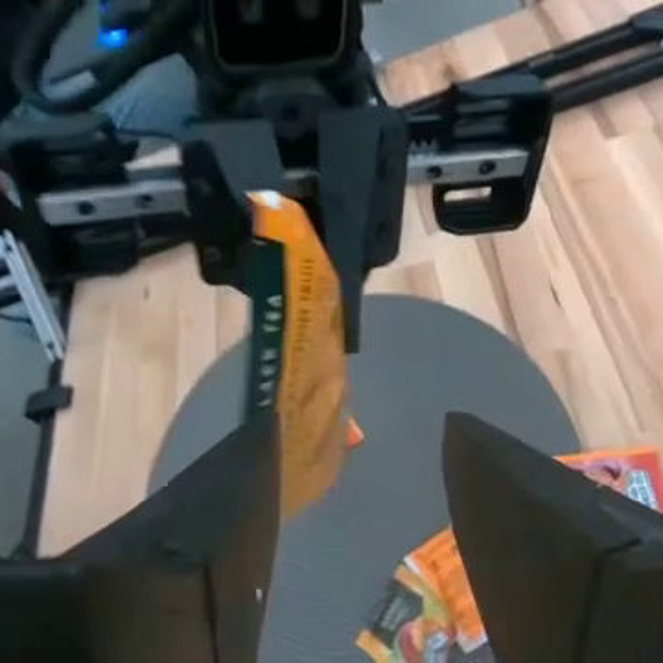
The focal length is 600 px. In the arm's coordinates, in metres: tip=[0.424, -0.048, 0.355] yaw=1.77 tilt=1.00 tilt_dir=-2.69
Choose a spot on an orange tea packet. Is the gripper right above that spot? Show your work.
Orange tea packet: pixel (293, 360)
Where the gripper would land: (524, 650)
Error right in the picture ≈ -0.016 m
Error up in the picture ≈ 0.022 m
Picture right, in the arm's axes = (cos(yaw), sin(yaw)) = (cos(1.77), sin(1.77)) = (-0.198, 0.980)
Picture up, in the arm's axes = (-sin(yaw), cos(yaw)) = (-0.980, -0.198)
Move = error right * picture right + error up * picture up = -0.016 * (-0.198, 0.980) + 0.022 * (-0.980, -0.198) = (-0.018, -0.020) m
Target = tip + move = (0.424, -0.048) + (-0.018, -0.020) = (0.406, -0.068) m
Distance to move = sqrt((-0.018)^2 + (-0.020)^2) = 0.027 m
Lined up (within 0.02 m)? 0.027 >= 0.02, so no
